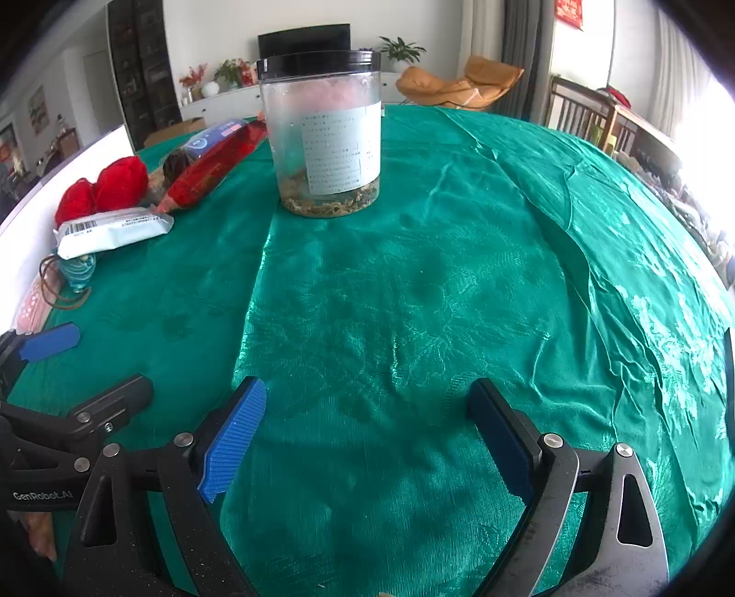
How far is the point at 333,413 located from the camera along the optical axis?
103mm

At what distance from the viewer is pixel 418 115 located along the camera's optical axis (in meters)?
0.365

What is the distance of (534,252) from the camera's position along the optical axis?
158 millimetres

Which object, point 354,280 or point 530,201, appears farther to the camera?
point 530,201

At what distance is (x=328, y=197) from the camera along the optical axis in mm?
170

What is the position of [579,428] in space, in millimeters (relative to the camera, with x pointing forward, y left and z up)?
(88, -93, -54)

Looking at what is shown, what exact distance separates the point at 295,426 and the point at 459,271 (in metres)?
0.112

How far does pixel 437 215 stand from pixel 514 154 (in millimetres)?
209

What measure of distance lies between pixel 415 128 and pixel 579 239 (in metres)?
0.248

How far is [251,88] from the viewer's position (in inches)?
70.61

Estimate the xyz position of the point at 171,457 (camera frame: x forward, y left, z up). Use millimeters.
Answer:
(56, 53, -42)

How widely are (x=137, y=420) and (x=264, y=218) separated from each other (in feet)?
0.497

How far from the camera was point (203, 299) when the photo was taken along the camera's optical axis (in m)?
0.140

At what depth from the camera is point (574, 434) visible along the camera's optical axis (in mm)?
87

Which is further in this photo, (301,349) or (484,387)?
(301,349)

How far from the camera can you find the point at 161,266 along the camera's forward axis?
16.0 centimetres

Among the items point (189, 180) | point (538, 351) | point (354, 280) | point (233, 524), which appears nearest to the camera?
point (233, 524)

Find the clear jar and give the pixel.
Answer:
[324, 138]
